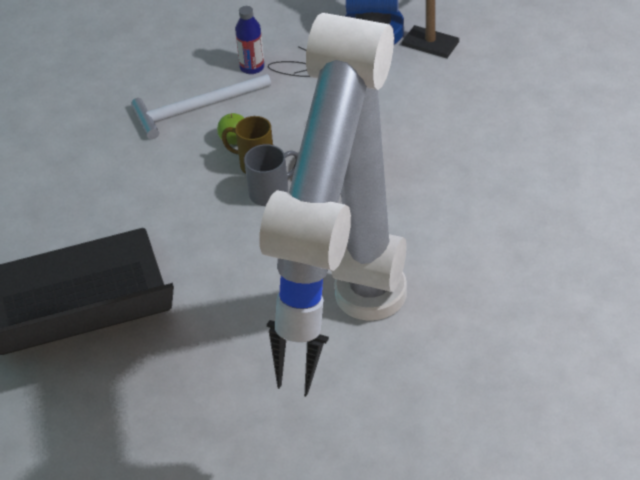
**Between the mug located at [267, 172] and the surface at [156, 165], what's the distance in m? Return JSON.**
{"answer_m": 0.29}

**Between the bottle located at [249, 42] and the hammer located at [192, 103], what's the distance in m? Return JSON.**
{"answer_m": 0.18}

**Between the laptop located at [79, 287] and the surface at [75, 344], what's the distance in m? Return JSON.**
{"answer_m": 0.13}

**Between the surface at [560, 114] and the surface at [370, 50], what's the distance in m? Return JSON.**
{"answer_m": 0.94}

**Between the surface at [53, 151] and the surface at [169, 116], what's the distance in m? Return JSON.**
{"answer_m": 0.25}

